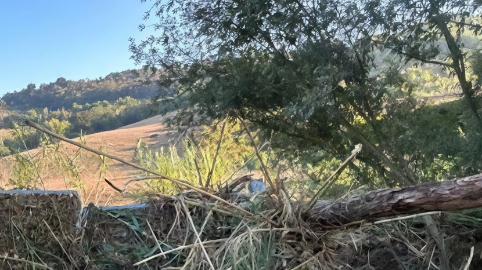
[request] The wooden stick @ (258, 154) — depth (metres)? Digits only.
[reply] 3.02
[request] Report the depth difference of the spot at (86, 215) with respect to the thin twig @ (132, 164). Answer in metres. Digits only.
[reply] 0.88
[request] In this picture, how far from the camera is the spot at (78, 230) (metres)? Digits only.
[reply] 3.32
